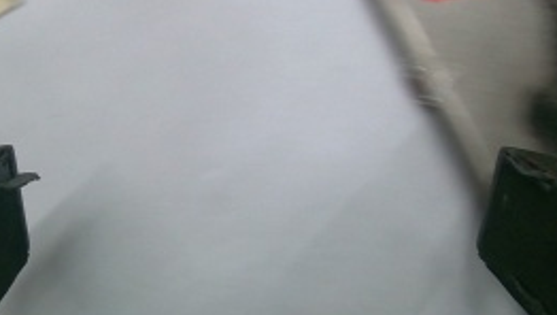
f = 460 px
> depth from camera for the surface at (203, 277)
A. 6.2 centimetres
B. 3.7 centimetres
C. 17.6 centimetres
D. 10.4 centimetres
D
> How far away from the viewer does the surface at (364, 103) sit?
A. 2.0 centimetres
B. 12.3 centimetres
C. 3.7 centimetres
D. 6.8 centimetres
B
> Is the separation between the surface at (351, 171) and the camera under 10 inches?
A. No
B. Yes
B
